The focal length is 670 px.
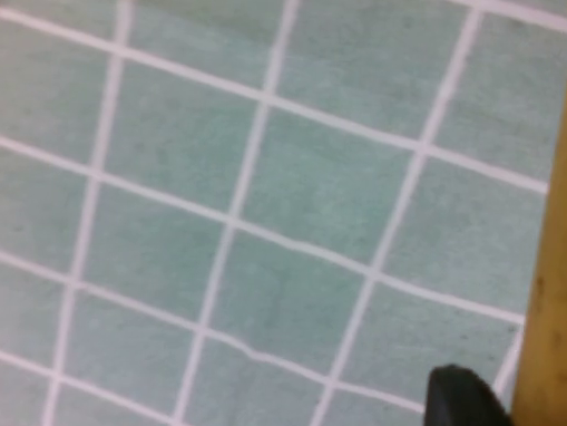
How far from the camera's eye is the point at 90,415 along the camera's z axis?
0.799ft

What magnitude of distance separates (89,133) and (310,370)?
0.10 meters

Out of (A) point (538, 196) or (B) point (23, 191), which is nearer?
(A) point (538, 196)

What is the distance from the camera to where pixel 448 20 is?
18.4cm

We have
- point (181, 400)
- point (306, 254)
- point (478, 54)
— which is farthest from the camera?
point (181, 400)

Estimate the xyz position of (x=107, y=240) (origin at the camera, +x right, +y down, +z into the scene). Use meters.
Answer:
(-0.059, 0.009, 0.223)

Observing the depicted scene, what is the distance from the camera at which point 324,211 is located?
0.20 metres

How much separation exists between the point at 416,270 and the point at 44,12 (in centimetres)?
13.7

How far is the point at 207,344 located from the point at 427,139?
9.8 cm

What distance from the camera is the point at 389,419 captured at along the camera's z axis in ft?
0.71

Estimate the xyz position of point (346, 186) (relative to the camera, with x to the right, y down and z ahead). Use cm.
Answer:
(1.9, -0.8, 20.0)

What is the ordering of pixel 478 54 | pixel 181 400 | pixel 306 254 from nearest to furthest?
pixel 478 54 < pixel 306 254 < pixel 181 400

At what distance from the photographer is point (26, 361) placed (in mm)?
243

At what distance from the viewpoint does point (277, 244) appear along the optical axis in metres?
0.21

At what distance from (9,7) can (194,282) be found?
103 millimetres

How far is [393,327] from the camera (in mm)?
208

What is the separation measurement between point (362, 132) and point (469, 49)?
0.116 ft

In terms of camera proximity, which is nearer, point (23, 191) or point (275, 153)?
point (275, 153)

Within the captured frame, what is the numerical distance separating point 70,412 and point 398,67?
16.7 centimetres

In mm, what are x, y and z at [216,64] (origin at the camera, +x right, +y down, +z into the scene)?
(-20, -44, 200)

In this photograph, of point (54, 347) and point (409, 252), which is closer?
point (409, 252)

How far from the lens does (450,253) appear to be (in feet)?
0.65

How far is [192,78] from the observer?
203 mm
